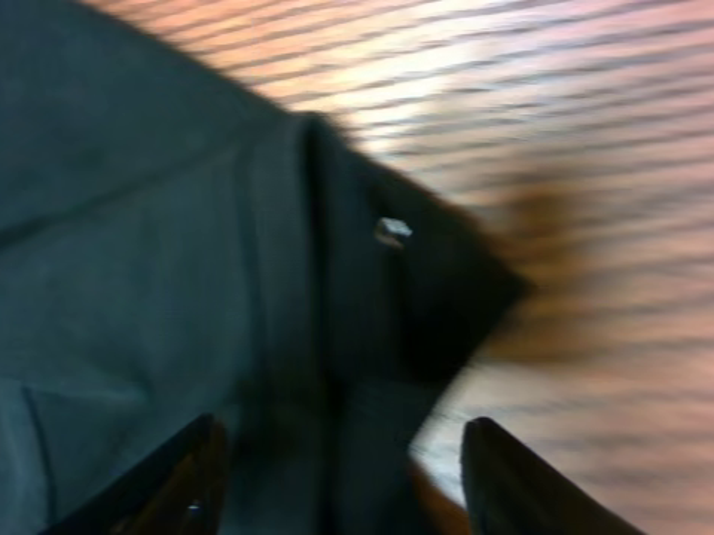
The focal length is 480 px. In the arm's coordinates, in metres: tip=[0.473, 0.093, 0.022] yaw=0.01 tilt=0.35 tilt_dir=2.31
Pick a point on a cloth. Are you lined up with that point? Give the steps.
Cloth: at (140, 277)
Spot straight below the gripper: (366, 389)
Error right in the picture ≈ -0.066 m
Error up in the picture ≈ 0.025 m
Picture right, in the arm's axes = (cos(yaw), sin(yaw)) = (cos(0.01), sin(0.01)) = (1.000, 0.010)
Picture up, in the arm's axes = (-sin(yaw), cos(yaw)) = (-0.010, 1.000)
Move = error right × picture right + error up × picture up = -0.066 × (1.000, 0.010) + 0.025 × (-0.010, 1.000) = (-0.066, 0.024) m
Target = tip + move = (0.473, 0.093) + (-0.066, 0.024) = (0.407, 0.117) m
Length of the move = √((-0.066)² + 0.024²) = 0.070 m
Lined up (within 0.02 m)? 0.070 ≥ 0.02, so no
